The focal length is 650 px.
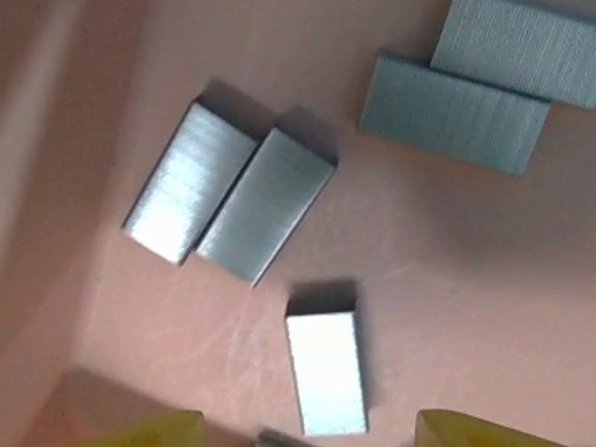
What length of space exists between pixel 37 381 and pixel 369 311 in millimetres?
62

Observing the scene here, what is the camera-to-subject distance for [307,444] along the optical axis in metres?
0.133

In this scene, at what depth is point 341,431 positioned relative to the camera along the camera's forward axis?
12.4 centimetres

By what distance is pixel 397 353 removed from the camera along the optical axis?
122mm

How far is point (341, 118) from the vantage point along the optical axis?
0.344 ft

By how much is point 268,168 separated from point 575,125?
0.162 ft

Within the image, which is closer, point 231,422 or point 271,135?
point 271,135

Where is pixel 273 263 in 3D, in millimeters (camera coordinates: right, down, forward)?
(-4, 7, 117)

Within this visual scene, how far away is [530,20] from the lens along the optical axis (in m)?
0.092

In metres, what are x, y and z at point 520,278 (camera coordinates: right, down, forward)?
(0.039, 0.010, 0.114)

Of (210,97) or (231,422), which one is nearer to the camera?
(210,97)

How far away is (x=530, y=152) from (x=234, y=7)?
0.051 metres

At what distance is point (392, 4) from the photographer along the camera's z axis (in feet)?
0.318

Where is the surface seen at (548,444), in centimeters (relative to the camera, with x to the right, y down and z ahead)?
(3.0, 2.6, 7.8)

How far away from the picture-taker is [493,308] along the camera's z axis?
0.116 metres

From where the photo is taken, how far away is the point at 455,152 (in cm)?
10.1

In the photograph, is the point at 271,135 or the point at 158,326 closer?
the point at 271,135

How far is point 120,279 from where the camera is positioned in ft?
0.395

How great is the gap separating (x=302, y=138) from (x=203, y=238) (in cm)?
2.4

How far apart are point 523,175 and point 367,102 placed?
0.029 m
